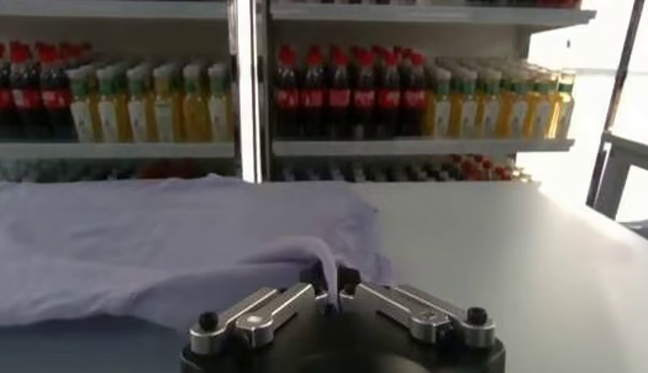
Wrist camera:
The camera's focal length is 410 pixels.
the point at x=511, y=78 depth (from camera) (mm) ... 1156
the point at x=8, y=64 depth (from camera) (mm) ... 1051
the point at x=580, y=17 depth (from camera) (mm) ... 1124
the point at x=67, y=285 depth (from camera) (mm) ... 357
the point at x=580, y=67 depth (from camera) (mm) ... 1694
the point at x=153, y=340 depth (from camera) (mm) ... 317
